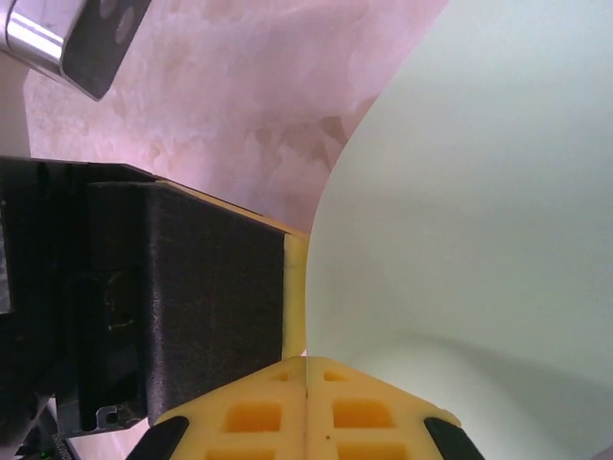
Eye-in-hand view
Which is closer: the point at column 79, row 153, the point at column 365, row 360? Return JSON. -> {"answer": "point at column 365, row 360"}
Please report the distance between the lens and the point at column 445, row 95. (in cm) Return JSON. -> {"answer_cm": 10.5}
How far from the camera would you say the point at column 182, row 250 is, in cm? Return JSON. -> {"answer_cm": 9.0}
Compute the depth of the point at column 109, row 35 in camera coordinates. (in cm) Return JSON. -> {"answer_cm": 8.4}
